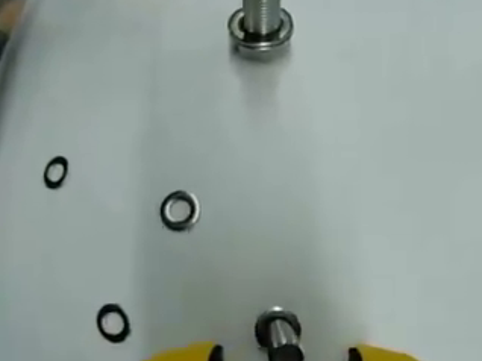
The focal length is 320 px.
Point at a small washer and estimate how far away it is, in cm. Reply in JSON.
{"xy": [175, 223], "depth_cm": 14.4}
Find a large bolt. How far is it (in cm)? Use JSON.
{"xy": [262, 26], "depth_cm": 14.8}
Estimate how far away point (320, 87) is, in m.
0.163
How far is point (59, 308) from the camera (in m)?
0.133
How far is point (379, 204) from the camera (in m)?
0.148
